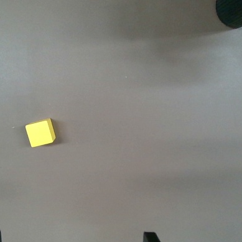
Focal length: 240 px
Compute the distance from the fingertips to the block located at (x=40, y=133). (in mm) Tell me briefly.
roughly 376 mm
